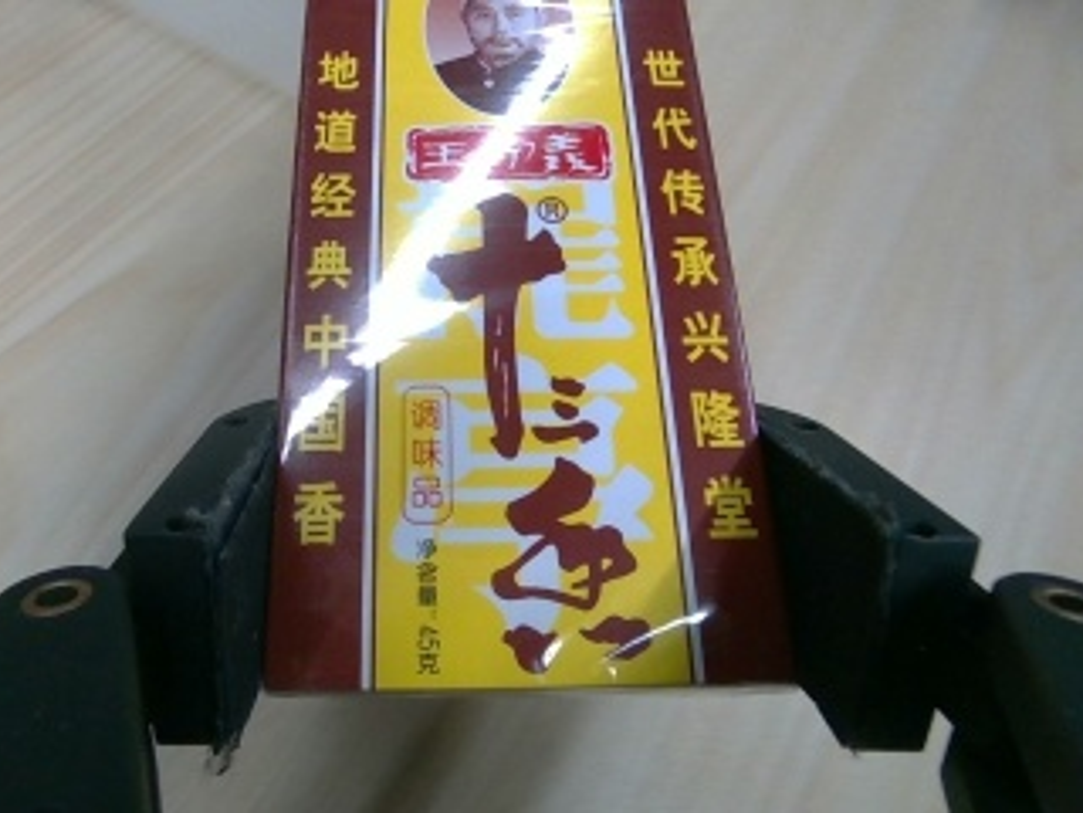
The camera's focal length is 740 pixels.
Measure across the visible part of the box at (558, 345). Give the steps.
Real span: about 5.2 cm
Edge pixels: (285, 345), (742, 345)
Span in the image = 742 - 285 = 457 px
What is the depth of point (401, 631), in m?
0.073
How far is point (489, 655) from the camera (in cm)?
7.2
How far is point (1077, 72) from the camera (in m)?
0.234
